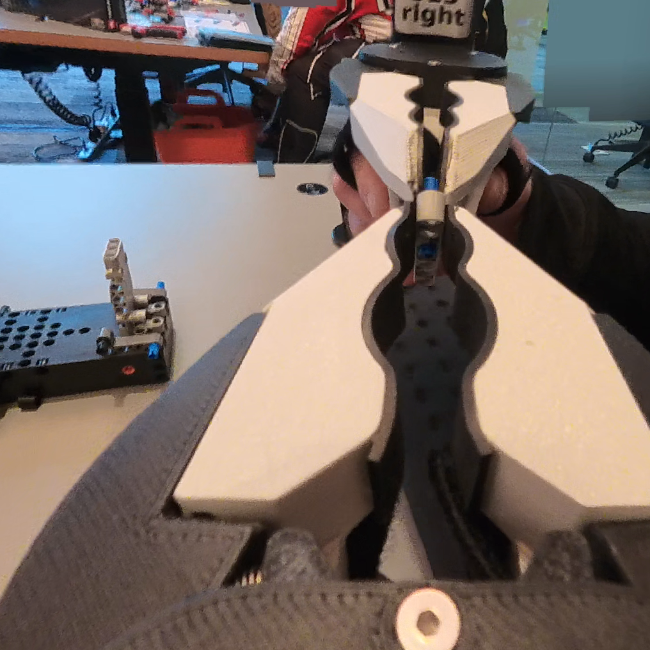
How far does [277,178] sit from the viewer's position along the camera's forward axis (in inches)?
24.00

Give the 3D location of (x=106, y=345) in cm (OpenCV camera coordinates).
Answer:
(-11.4, 0.7, 31.9)

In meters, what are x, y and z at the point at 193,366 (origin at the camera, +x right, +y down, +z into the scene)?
(-0.020, 0.006, 0.092)

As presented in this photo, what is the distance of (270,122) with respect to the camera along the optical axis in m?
1.996

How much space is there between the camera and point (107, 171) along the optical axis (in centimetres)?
60.0

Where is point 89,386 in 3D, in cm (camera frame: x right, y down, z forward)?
(-13.0, 3.1, 34.2)

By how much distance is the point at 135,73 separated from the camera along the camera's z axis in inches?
59.85

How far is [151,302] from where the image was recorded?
1.199 ft

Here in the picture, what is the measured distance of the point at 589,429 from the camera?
69 millimetres

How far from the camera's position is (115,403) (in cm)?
33.8

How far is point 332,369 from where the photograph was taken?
0.086 m

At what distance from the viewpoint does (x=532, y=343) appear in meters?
0.083
